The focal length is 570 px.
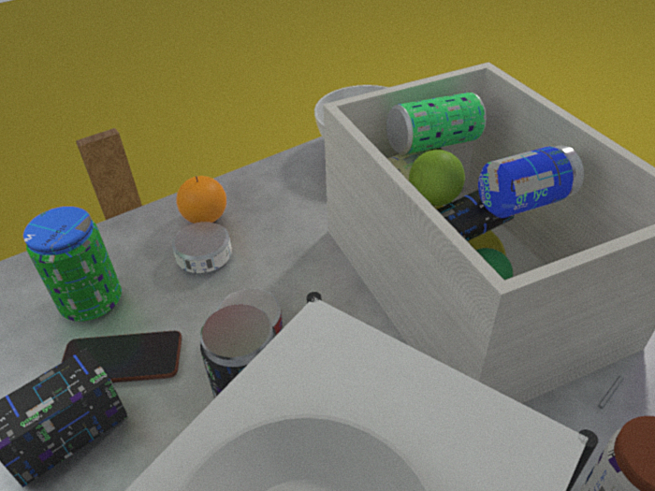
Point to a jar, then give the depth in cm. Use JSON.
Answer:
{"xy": [530, 180], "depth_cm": 64.0}

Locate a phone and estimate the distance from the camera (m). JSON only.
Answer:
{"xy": [132, 354], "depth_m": 0.724}

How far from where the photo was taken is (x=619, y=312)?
62.2 cm

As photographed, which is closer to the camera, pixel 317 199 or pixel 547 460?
pixel 547 460

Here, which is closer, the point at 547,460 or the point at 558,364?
the point at 547,460

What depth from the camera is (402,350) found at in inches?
17.07

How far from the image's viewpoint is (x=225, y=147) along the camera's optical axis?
8.327 feet

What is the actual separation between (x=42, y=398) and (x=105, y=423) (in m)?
0.078

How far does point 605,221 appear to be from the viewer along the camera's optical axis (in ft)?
2.292

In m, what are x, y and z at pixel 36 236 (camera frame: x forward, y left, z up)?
(0.701, 0.362, 0.012)

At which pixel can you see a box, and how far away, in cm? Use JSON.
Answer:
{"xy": [51, 417], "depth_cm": 58.4}

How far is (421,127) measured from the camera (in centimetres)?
74.5

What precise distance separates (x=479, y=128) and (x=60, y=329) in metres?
0.632

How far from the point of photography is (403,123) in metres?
0.748

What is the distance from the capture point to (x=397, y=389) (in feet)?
1.339

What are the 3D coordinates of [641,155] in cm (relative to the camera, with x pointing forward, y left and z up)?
(238.5, -128.5, 36.8)

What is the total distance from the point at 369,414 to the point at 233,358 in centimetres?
20.6

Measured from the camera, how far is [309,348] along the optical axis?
437mm

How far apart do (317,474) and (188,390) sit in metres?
0.374

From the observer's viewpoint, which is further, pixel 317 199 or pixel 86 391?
pixel 317 199
